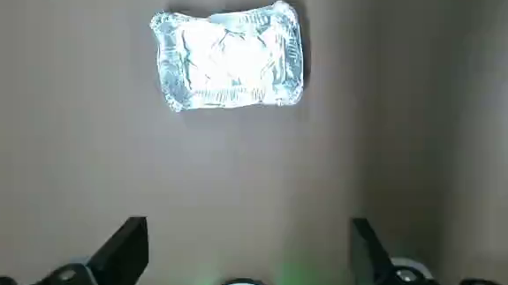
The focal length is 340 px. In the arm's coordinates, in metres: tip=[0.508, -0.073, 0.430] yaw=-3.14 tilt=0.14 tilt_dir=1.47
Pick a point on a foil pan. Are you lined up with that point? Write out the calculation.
Foil pan: at (233, 59)
Spot straight below the gripper: (271, 76)
Error right in the picture ≈ -0.062 m
Error up in the picture ≈ 0.027 m
Picture right, in the arm's axes = (cos(yaw), sin(yaw)) = (cos(-3.14), sin(-3.14)) = (-1.000, -0.002)
Picture up, in the arm's axes = (-sin(yaw), cos(yaw)) = (0.002, -1.000)
Move = error right × picture right + error up × picture up = -0.062 × (-1.000, -0.002) + 0.027 × (0.002, -1.000) = (0.062, -0.027) m
New position = tip + move = (0.508, -0.073) + (0.062, -0.027) = (0.570, -0.100) m
Length of the move = √(0.062² + (-0.027)²) = 0.068 m
Lined up (within 0.02 m)? 0.068 ≥ 0.02, so no
